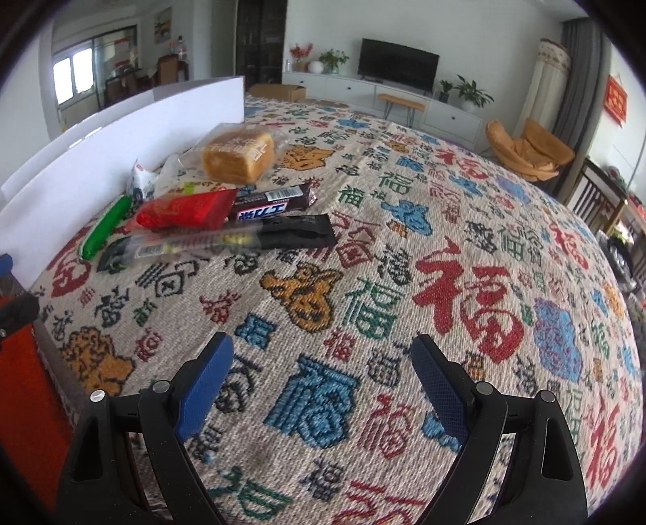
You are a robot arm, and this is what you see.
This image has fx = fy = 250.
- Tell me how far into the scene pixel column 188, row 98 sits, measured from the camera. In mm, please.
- The range from the camera to pixel column 188, row 98 is 278 millimetres.
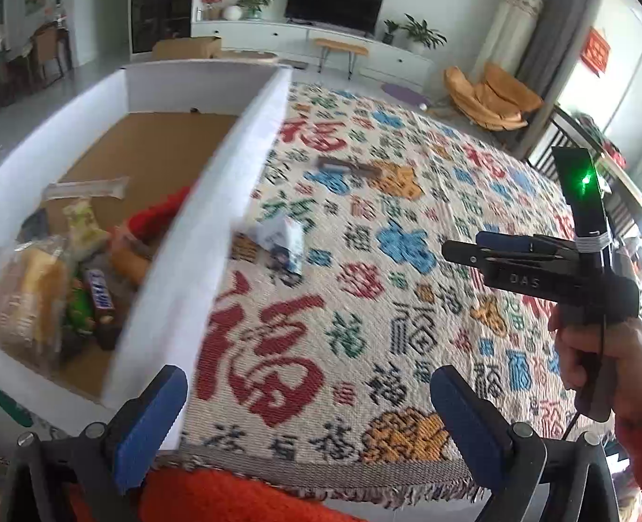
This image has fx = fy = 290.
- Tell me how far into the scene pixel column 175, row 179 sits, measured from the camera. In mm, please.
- The range from the camera to pixel column 175, row 179 is 316 millimetres.
